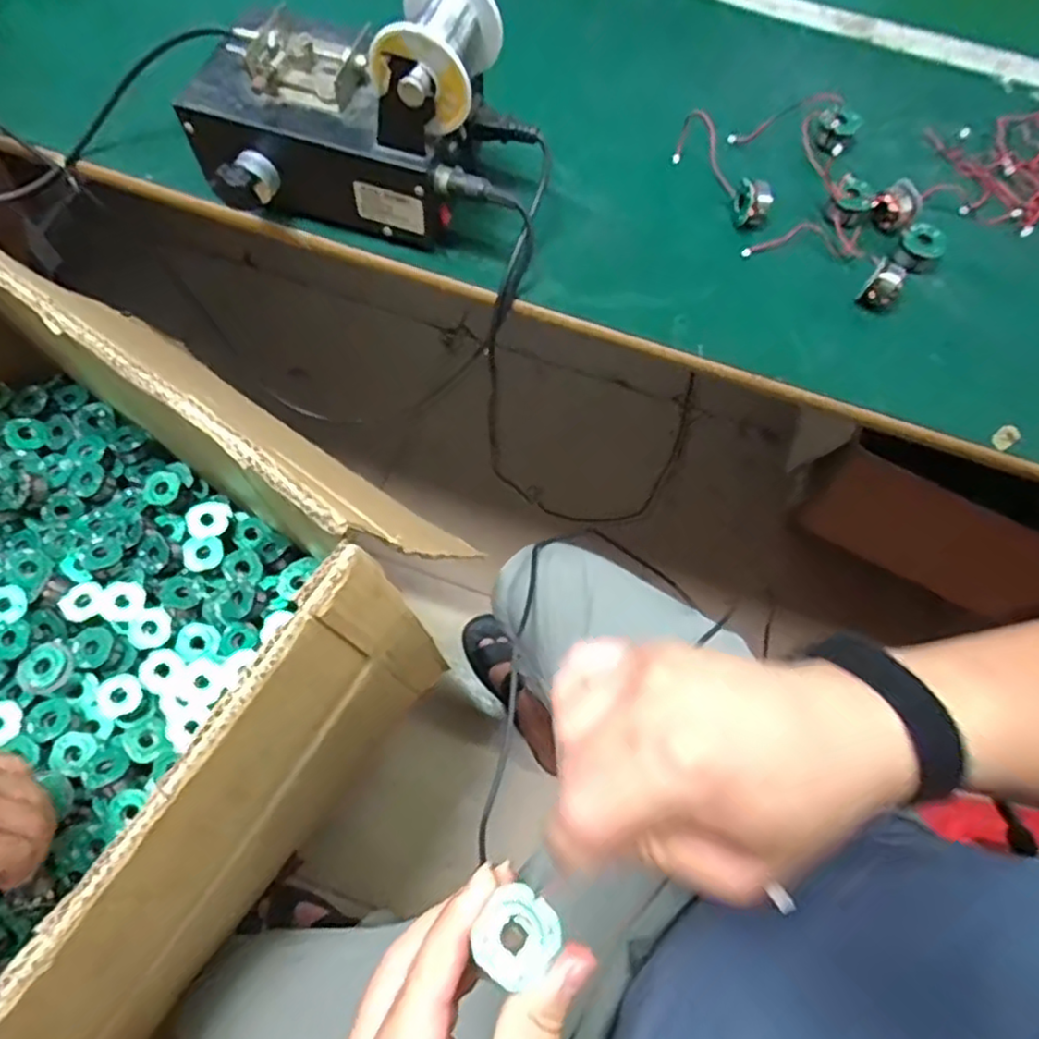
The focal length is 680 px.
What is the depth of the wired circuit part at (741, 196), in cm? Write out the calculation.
Edge pixels: (681, 127), (763, 223)
True size ≈ 9.6 cm
Size in pixels = √((763 - 681)² + (223 - 127)²) = 126 px
Depth = focal length · true size / size in pixels = 680 · 9.6 / 126 = 51.8 cm
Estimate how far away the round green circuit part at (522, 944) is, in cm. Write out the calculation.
Edge pixels: (545, 899), (485, 976)
True size ≈ 3.5 cm
Size in pixels = √((545 - 485)² + (976 - 899)²) = 98 px
Depth = focal length · true size / size in pixels = 680 · 3.5 / 98 = 24.3 cm
